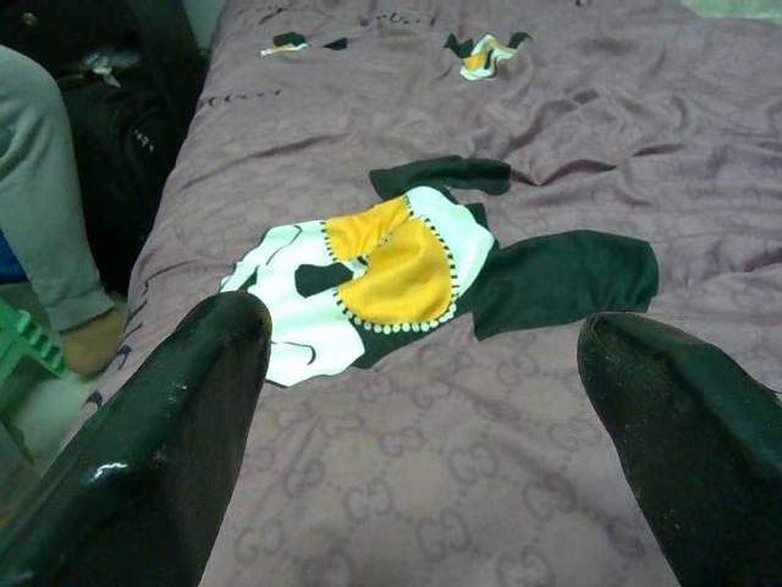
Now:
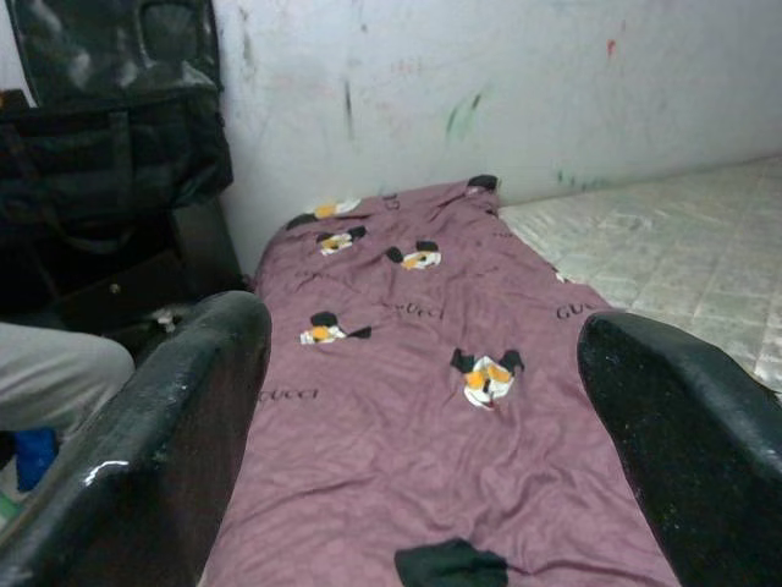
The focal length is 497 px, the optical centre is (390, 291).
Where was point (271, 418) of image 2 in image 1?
[226, 114]
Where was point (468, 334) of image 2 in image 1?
[465, 31]
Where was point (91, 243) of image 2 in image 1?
out of view
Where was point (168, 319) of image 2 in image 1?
[105, 69]
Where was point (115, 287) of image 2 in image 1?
[30, 18]
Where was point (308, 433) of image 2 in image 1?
[270, 118]
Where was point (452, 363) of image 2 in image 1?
[446, 50]
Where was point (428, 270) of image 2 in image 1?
out of view
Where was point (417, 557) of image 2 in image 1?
[403, 175]
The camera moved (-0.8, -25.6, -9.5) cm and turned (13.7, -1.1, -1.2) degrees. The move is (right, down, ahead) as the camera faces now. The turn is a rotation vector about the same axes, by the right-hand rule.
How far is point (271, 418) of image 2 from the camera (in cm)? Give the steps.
In image 1: (226, 114)
Lens distortion: small
Corrected for the turn = (226, 114) rotated by (-13.7, 1.1, 1.2) degrees = (247, 237)
Parallax in y = 237 - 418 = -181 px
Pixels from centre = 237 - 291 = -54 px
Depth = (focal length * move down - pixels from centre * move ahead) / parallax = (497 * (-25.6) - (-54) * (-9.5)) / (-181) = (-12723.2 - 513) / (-181) = -13236.2 / (-181) = 73.1 cm
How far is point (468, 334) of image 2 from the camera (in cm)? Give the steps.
In image 1: (465, 31)
Lens distortion: small
Corrected for the turn = (465, 31) rotated by (-13.7, 1.1, 1.2) degrees = (472, 169)
Parallax in y = 169 - 334 = -165 px
Pixels from centre = 169 - 291 = -122 px
Depth = (focal length * move down - pixels from centre * move ahead) / parallax = (497 * (-25.6) - (-122) * (-9.5)) / (-165) = (-12723.2 - 1159) / (-165) = -13882.2 / (-165) = 84.1 cm
